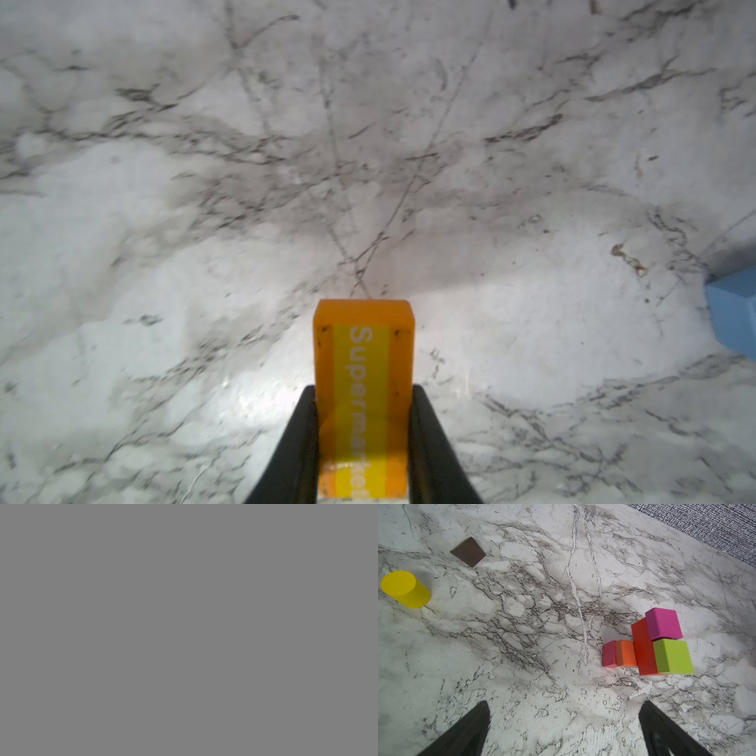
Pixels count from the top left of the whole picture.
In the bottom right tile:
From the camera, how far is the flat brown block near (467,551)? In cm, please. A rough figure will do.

22

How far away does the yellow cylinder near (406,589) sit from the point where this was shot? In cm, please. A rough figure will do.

17

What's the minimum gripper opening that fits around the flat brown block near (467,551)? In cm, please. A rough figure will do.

3

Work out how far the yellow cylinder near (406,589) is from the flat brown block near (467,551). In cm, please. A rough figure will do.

9

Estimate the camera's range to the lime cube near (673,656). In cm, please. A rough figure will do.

15

